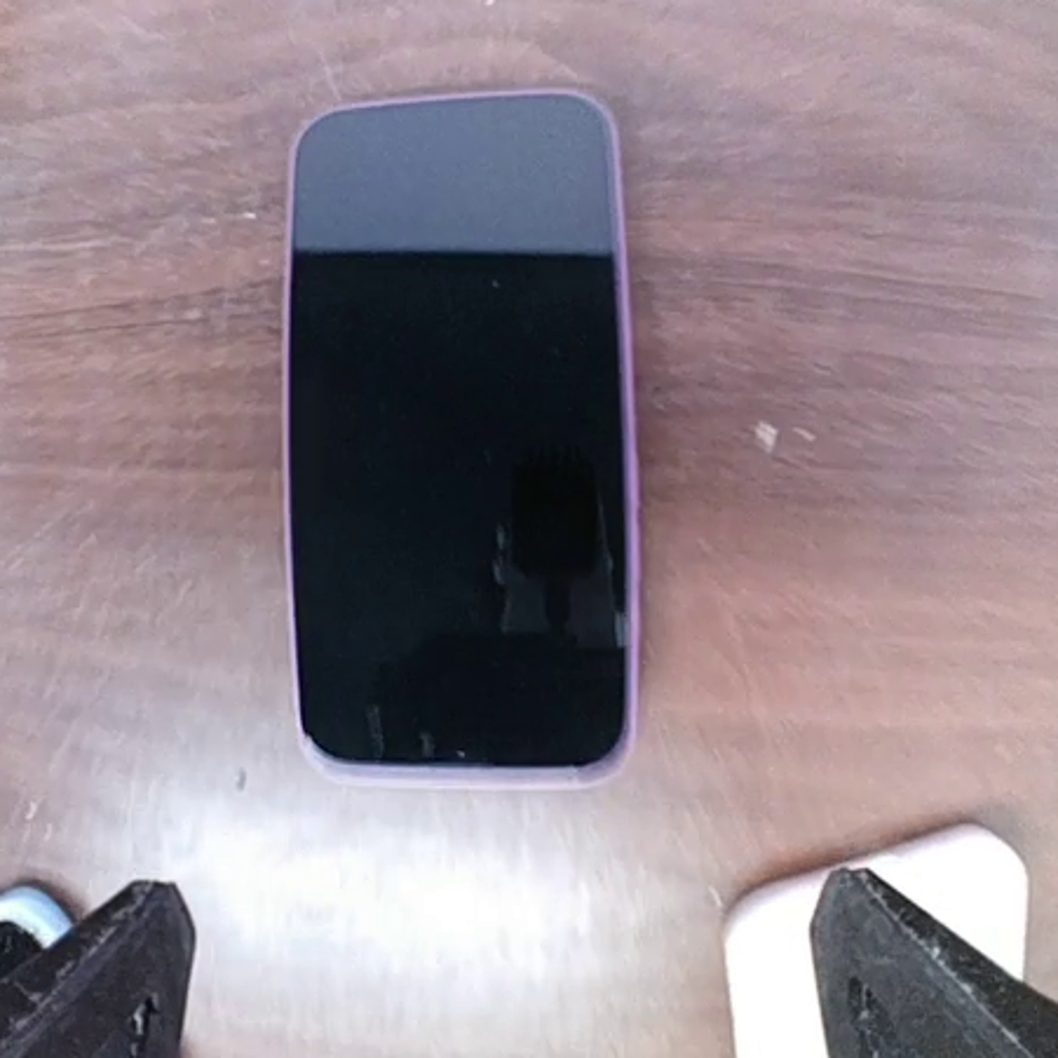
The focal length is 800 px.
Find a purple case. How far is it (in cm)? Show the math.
Pixel: (458, 435)
Endpoints: (285, 438), (634, 438)
Size in pixels = 634 − 285 = 349 px
True size ≈ 7.3 cm
Distance = focal length × true size ÷ size in pixels = 800 × 7.3 ÷ 349 = 16.7 cm
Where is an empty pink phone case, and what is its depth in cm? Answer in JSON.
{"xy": [784, 979], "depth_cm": 15.8}
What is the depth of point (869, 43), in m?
0.155
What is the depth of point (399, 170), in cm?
16.0
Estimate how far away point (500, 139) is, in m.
0.158
